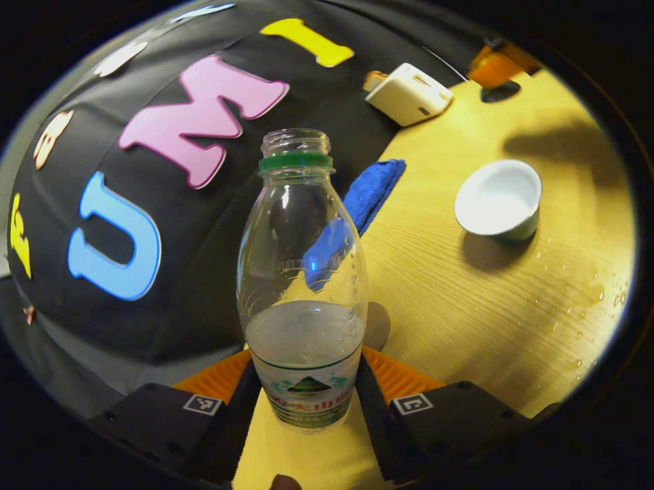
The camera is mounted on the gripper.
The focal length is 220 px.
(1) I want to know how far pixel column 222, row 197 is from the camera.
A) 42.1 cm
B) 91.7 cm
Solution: A
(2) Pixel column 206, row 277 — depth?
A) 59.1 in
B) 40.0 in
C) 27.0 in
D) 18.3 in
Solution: D
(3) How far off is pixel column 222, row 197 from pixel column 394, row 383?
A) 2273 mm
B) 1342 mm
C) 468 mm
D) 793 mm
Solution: C
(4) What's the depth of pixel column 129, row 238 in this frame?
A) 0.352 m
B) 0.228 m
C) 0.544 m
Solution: A
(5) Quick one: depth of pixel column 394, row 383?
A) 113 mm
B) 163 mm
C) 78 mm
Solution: C
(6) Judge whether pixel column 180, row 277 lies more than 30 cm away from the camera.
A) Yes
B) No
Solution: A
